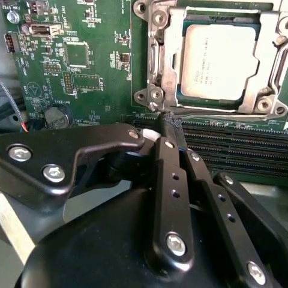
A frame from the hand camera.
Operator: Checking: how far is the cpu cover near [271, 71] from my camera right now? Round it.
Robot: Around 14 centimetres.
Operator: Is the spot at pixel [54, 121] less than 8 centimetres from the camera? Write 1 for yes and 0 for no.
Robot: 0
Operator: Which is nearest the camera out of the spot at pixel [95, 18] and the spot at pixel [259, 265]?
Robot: The spot at pixel [259, 265].
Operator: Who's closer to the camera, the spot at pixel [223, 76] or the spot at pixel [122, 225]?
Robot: The spot at pixel [122, 225].
